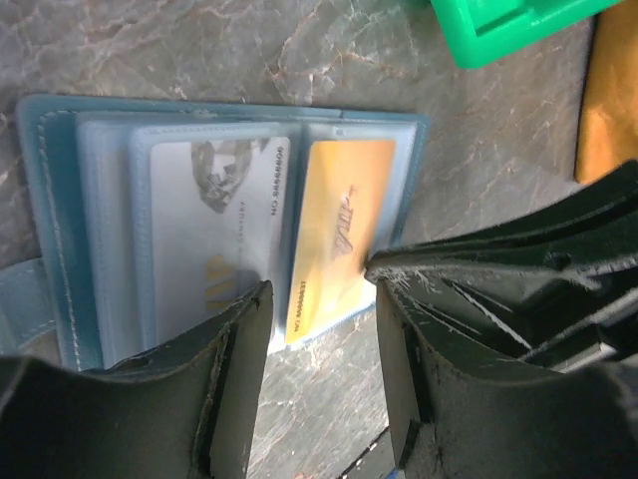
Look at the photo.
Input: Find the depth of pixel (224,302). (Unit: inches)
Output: Roughly 5.5 in from the viewpoint.
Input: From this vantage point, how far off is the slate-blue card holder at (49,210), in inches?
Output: Depth: 4.0 in.
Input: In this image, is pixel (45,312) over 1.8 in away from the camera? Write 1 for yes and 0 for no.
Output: 1
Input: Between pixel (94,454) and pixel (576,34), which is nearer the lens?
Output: It looks like pixel (94,454) is nearer.
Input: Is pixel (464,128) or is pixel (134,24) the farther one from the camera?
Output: Pixel (464,128), it's more distant.
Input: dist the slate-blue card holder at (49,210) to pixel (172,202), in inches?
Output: 1.2 in or so.
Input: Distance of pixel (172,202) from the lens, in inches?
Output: Its depth is about 4.4 in.
